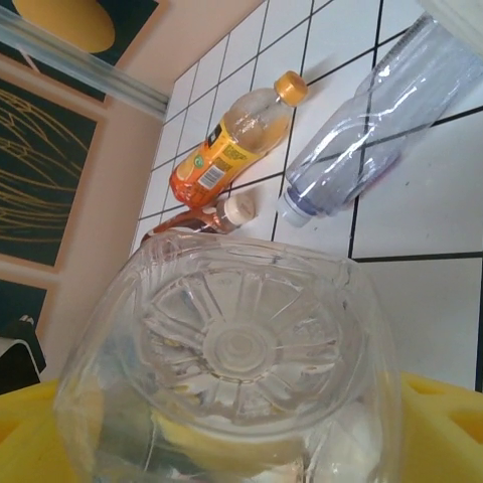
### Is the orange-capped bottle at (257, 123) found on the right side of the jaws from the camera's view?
yes

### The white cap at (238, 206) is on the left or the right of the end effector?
It's right for the white cap at (238, 206).

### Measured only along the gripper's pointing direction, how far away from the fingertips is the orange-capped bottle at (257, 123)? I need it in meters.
The orange-capped bottle at (257, 123) is 0.361 m ahead.

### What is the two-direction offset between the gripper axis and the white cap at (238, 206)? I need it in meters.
It's 0.012 m right and 0.080 m down.

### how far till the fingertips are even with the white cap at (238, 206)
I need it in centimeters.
Around 33.0 cm forward.

